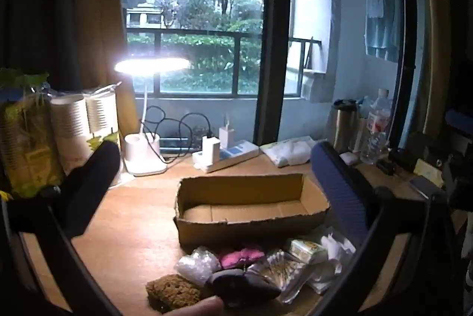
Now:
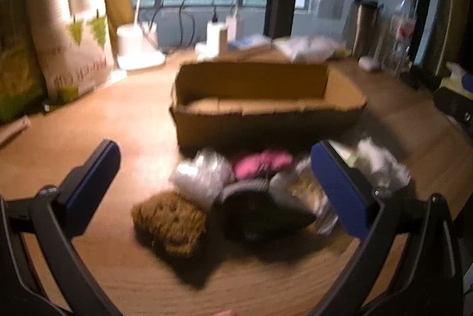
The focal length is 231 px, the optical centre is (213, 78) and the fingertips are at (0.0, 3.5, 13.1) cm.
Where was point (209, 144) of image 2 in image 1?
[202, 242]
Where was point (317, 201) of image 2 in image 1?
[283, 281]
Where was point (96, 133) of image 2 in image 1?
[113, 228]
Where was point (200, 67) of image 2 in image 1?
[196, 180]
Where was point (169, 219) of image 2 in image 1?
[175, 292]
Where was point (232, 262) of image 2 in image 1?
out of view
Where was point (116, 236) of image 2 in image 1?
[135, 302]
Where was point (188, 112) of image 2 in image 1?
[187, 221]
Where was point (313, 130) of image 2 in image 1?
[283, 231]
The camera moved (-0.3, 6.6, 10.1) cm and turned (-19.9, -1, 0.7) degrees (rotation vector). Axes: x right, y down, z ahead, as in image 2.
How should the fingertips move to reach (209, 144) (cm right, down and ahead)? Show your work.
In image 1: (202, 242)
Lens distortion: too large to triangulate
Depth by eye ≈ 28.3 cm
Right of the camera ≈ -0.5 cm
Down from the camera ≈ 8.4 cm
Offset = (right, down, depth) − fingertips = (-0.5, 8.4, 28.3) − (0.0, 3.5, 13.1) = (-0.5, 4.9, 15.2) cm
Would closing now pinch that exact spot? no
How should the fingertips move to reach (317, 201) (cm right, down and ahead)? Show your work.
In image 1: (283, 281)
Lens distortion: too large to triangulate
Depth by eye ≈ 18.9 cm
Right of the camera ≈ 10.5 cm
Down from the camera ≈ 12.4 cm
Offset = (right, down, depth) − fingertips = (10.5, 12.4, 18.9) − (0.0, 3.5, 13.1) = (10.5, 8.9, 5.8) cm
Would closing now pinch that exact spot? no
